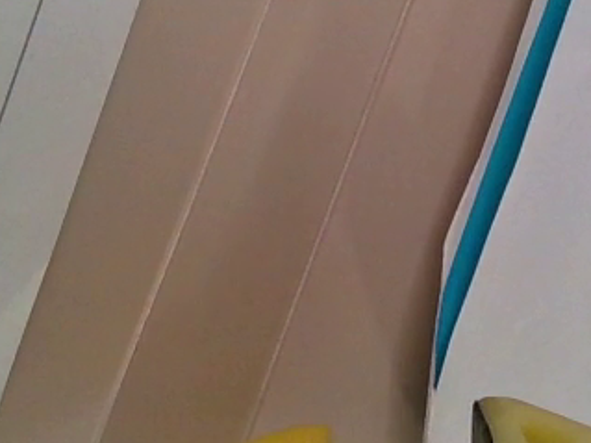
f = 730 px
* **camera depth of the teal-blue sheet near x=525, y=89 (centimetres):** 12.2
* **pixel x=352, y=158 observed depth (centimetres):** 11.8
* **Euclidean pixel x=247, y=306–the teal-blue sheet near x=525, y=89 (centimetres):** 6.0
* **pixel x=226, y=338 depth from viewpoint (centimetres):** 11.8
